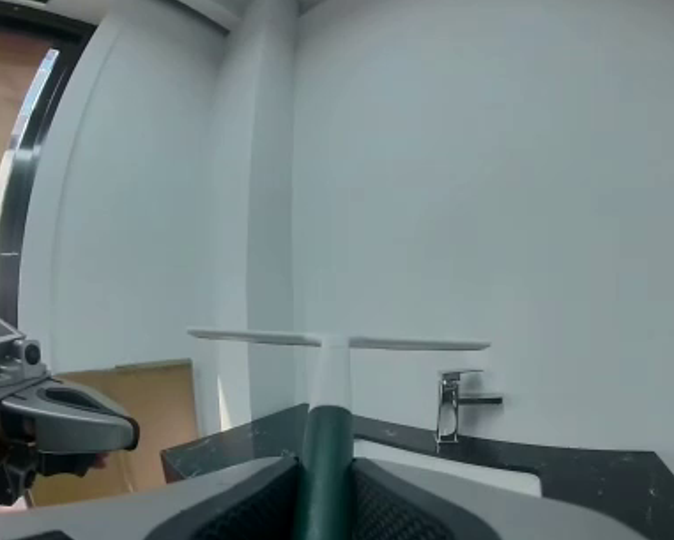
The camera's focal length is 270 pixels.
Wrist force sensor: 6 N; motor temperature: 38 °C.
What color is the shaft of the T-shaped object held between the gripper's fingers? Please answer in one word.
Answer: Green
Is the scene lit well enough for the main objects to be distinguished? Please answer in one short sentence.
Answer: Yes, the scene is lit well enough to distinguish the main objects.
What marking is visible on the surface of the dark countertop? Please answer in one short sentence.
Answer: The dark countertop has thin, pale, marble-like veins.
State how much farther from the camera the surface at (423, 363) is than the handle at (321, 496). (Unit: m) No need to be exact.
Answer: The surface at (423, 363) sits 0.53 m further back.
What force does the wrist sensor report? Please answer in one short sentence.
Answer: The wrist sensor reports a force of 6 N.
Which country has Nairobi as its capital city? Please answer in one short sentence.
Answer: Nairobi is the capital city of Kenya.
